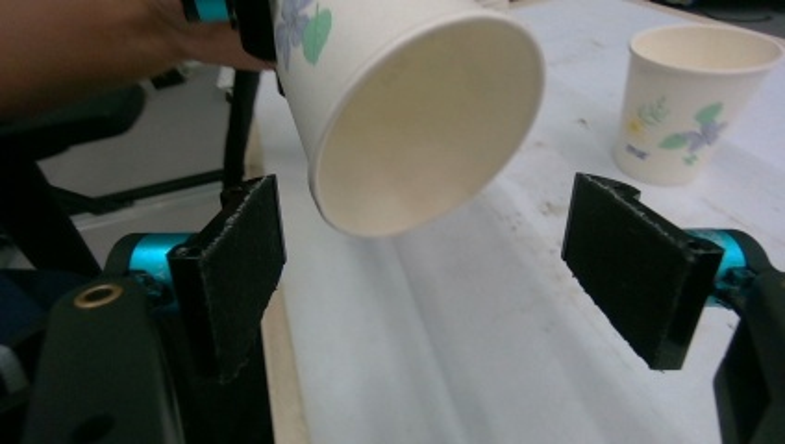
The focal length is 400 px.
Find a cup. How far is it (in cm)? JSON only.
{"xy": [680, 74], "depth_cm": 21.2}
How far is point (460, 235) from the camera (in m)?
0.249
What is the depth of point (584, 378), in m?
0.176
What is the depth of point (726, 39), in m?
0.240
